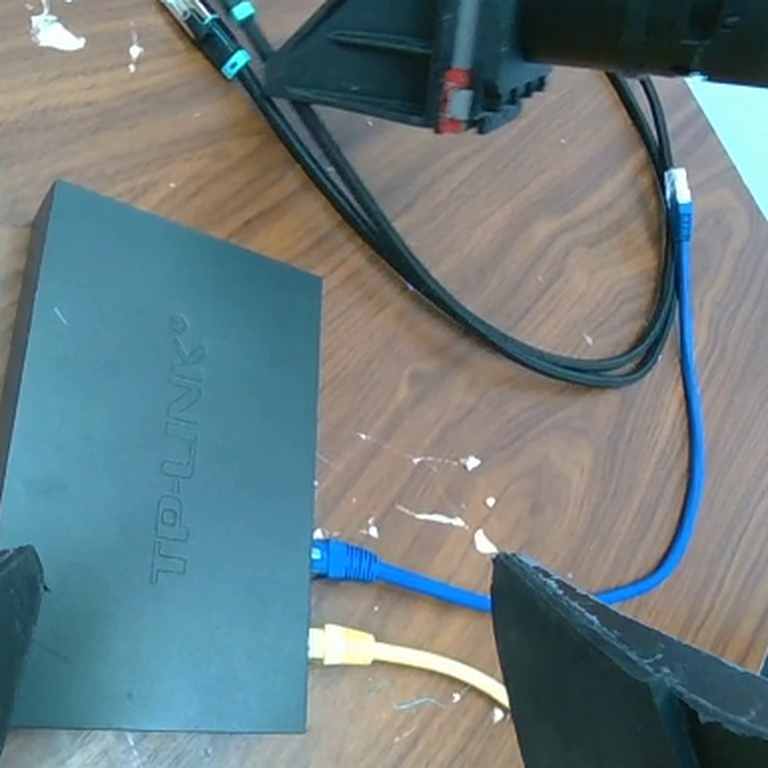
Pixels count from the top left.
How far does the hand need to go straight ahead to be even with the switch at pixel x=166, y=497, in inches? 2.4 inches
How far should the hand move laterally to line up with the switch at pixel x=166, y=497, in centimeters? Left by 3.3 centimeters
